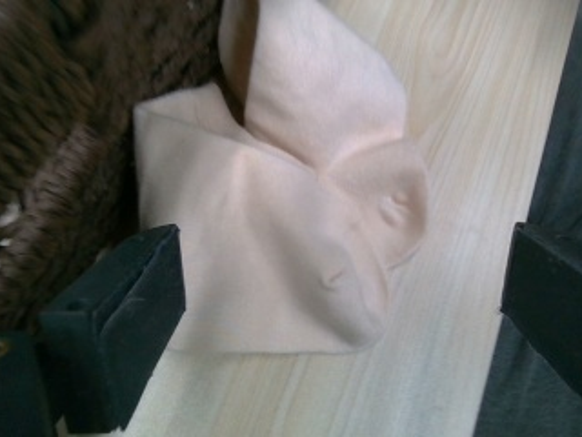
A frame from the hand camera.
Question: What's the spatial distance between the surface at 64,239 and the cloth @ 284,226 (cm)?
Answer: 8.4 centimeters.

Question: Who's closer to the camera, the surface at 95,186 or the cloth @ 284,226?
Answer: The surface at 95,186.

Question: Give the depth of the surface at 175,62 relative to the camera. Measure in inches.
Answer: 5.6 inches.

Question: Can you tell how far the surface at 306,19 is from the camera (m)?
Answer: 0.151 meters.

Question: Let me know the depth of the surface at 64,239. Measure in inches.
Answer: 4.4 inches.

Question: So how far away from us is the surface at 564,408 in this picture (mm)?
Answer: 250 millimeters.

